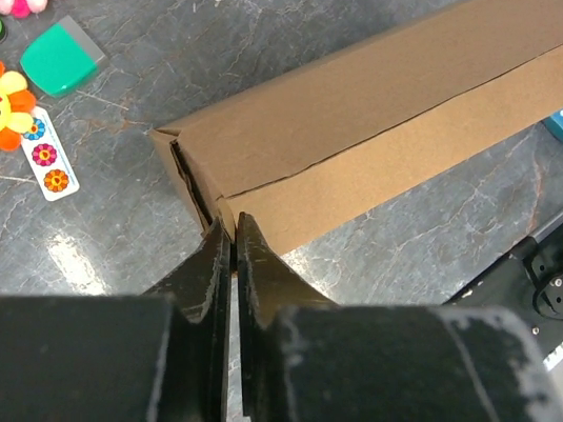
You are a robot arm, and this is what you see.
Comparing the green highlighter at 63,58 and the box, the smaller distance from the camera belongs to the box.
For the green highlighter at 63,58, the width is five centimetres.
